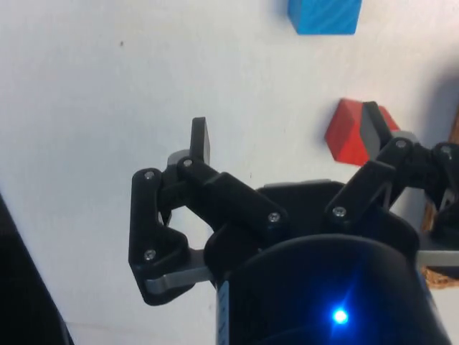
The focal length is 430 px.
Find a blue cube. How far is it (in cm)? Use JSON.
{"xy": [324, 16], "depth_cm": 35.1}
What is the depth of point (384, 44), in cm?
42.3
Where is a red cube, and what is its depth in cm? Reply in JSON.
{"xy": [353, 134], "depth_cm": 42.3}
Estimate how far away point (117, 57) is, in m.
0.414
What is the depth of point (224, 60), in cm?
42.2
